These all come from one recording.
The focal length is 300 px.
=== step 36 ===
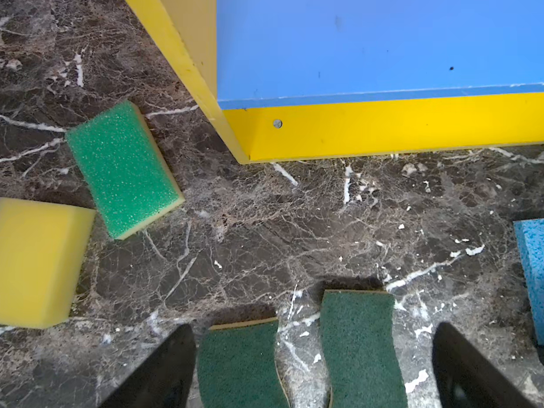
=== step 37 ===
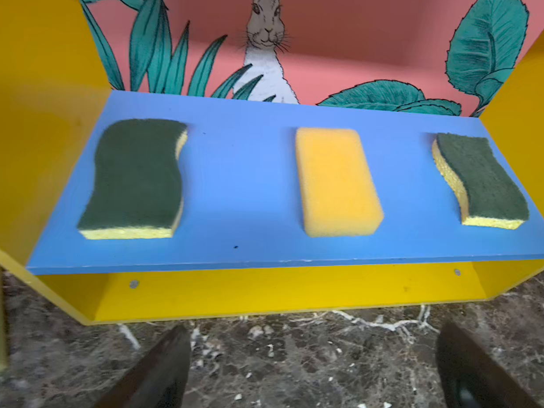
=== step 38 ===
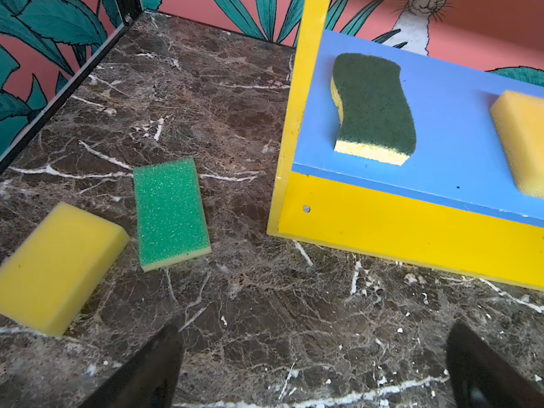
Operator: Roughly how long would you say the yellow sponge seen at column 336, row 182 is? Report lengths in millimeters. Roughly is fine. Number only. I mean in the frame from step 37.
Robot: 112
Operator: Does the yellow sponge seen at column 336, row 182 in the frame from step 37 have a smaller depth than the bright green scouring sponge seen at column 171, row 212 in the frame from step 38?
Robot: Yes.
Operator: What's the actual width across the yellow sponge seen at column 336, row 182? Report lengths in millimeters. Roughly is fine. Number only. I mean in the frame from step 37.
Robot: 72
